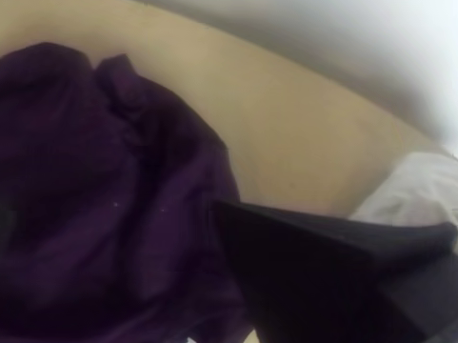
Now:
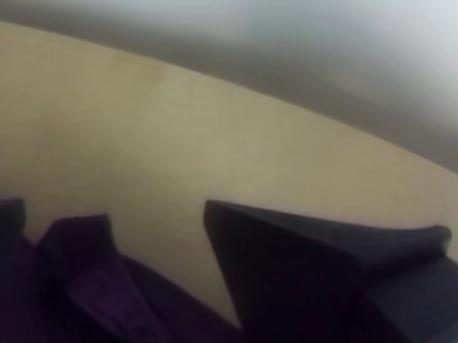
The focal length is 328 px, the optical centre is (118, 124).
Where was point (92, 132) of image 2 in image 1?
[108, 35]
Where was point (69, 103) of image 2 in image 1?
[95, 21]
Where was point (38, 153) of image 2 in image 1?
[78, 44]
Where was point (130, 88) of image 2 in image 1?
[129, 16]
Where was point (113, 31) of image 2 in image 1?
out of view
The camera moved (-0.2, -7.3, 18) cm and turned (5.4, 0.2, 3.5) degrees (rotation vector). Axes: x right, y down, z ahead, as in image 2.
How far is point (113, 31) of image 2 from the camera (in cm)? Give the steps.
In image 1: out of view, so can't triangulate
Depth ≈ 40.8 cm
